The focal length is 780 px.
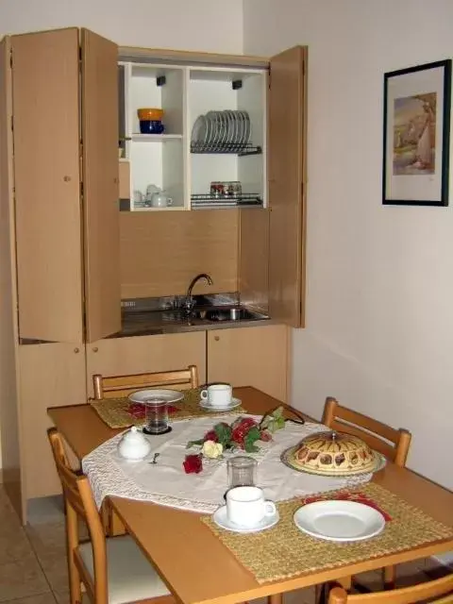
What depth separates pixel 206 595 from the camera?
1.52 m

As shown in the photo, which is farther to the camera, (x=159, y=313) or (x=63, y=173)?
(x=159, y=313)

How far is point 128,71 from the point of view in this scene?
3680 mm

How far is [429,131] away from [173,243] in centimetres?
184

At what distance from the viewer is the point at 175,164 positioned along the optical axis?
13.2ft

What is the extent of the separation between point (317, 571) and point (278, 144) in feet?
8.60

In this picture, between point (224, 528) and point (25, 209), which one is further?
point (25, 209)

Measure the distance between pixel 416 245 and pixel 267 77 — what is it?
1426 mm

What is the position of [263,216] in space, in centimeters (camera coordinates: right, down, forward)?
(20, -45, 412)

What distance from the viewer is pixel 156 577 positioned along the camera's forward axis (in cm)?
219

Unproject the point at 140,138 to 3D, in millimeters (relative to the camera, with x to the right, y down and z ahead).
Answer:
(-435, -825, 3932)

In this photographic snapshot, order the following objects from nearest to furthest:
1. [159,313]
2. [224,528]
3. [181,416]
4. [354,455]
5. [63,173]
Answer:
[224,528] < [354,455] < [181,416] < [63,173] < [159,313]

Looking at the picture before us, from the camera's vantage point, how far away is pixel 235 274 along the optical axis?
4.51 m

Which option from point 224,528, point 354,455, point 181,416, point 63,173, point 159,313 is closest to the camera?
point 224,528

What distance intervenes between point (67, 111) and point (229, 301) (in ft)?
5.26

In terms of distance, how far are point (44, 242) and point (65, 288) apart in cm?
22

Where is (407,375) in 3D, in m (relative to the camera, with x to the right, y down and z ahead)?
(0.71, 0.29, 3.07)

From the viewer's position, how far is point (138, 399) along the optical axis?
2.78 meters

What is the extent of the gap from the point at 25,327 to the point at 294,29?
6.24 feet

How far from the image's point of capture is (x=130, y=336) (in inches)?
145

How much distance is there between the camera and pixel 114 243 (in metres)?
3.59

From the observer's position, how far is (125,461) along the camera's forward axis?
7.26 ft

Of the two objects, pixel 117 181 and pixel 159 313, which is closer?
pixel 117 181
